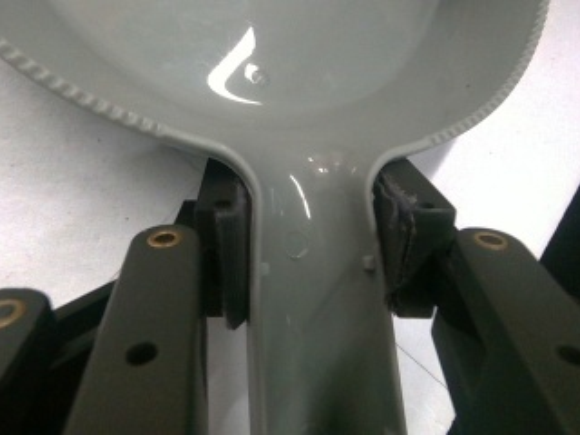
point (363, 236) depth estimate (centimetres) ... 9
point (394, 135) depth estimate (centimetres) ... 10
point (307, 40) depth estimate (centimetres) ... 12
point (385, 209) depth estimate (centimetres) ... 9
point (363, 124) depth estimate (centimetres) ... 11
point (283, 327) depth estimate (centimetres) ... 8
